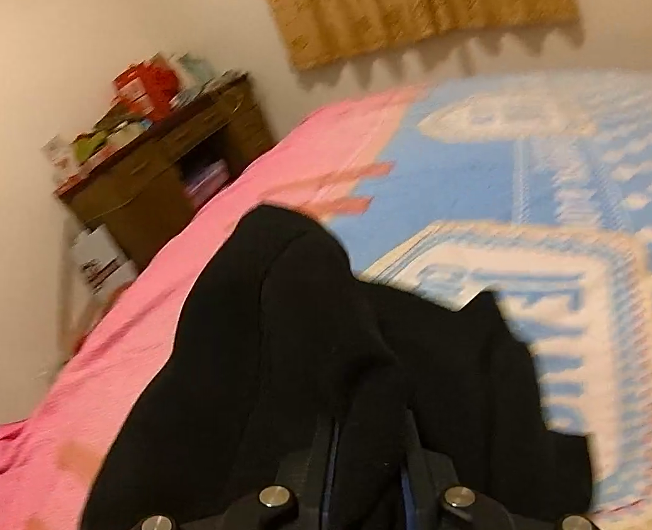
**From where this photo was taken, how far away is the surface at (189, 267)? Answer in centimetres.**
Around 59.7 cm.

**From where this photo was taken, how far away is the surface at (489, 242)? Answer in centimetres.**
Around 37.6 cm.

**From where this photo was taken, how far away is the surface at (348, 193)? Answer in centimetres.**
Around 58.8 cm.

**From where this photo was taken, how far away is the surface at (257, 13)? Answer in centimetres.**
Around 176.4 cm.

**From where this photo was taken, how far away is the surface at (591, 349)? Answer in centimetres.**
Around 23.5 cm.

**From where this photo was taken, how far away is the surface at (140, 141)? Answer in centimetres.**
Around 148.0 cm.

